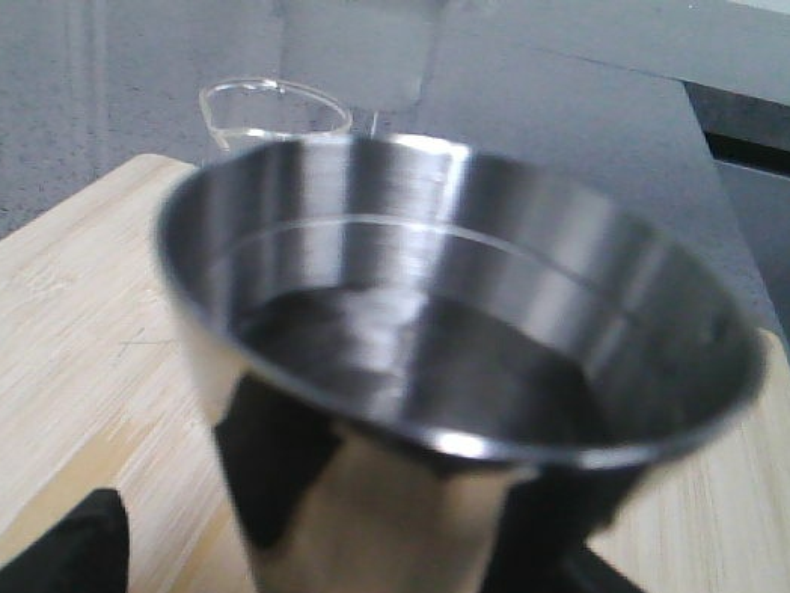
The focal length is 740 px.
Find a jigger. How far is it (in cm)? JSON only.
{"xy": [450, 353], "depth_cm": 10.3}
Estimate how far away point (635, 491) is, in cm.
6.3
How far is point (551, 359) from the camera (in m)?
0.096
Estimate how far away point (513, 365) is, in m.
0.099
